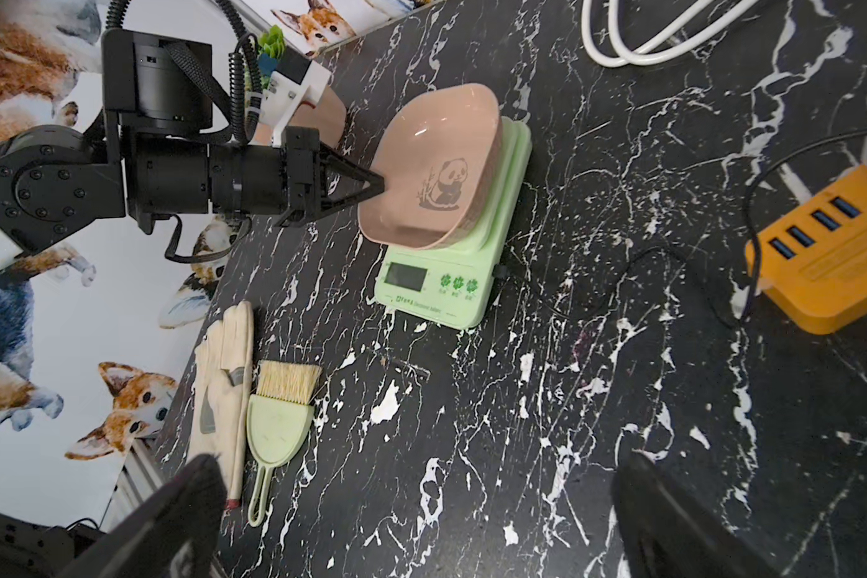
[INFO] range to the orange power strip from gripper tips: 24 cm.
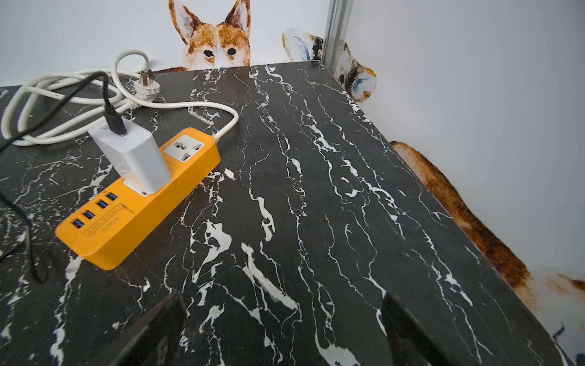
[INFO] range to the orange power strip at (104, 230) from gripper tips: 17 cm.
